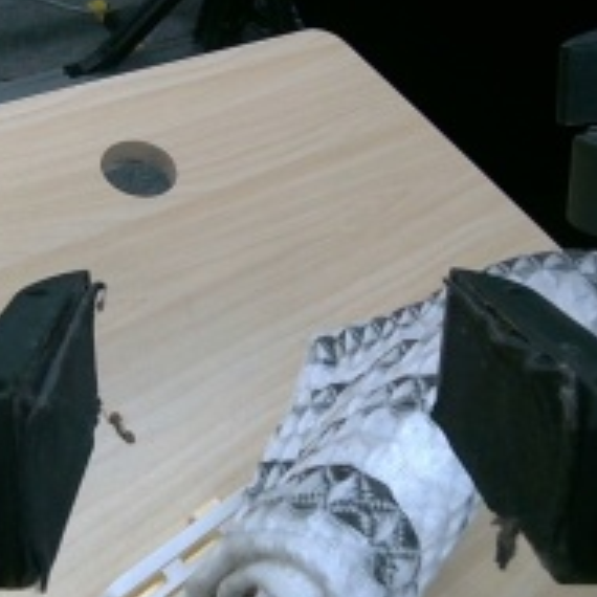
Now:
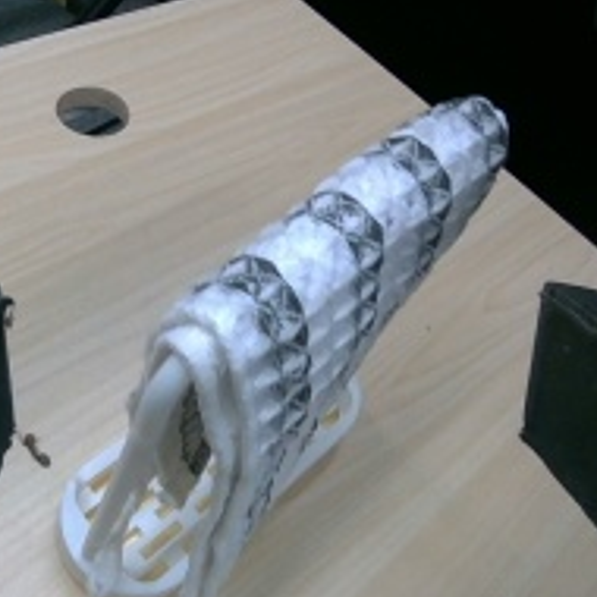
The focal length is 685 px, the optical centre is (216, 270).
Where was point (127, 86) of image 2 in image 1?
[175, 142]
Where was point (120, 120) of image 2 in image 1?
[166, 179]
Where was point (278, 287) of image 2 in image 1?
[393, 518]
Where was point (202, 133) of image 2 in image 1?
[251, 197]
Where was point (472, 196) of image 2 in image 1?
hidden
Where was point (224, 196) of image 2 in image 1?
[272, 269]
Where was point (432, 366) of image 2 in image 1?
hidden
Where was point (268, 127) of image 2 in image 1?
[320, 193]
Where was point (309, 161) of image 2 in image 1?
[361, 234]
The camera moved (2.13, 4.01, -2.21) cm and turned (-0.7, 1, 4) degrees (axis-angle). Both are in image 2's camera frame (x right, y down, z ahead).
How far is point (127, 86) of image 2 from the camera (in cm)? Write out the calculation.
In image 1: (175, 142)
Lens distortion: small
Corrected for the turn = (175, 142) rotated by (0.7, -1, -4) degrees = (154, 137)
Shift in y = 137 - 86 = 51 px
Pixels from centre = 137 - 270 = -133 px
Depth = (focal length * move down - pixels from centre * move ahead) / shift = (685 * 4.01 - (-133) * (-2.21)) / 51 = (2746.85 - 293.93) / 51 = 2452.92 / 51 = 48.1 cm
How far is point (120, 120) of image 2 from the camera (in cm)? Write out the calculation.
In image 1: (166, 179)
Lens distortion: small
Corrected for the turn = (166, 179) rotated by (0.7, -1, -4) degrees = (147, 174)
Shift in y = 174 - 120 = 54 px
Pixels from centre = 174 - 270 = -96 px
Depth = (focal length * move down - pixels from centre * move ahead) / shift = (685 * 4.01 - (-96) * (-2.21)) / 54 = (2746.85 - 212.16) / 54 = 2534.69 / 54 = 46.9 cm
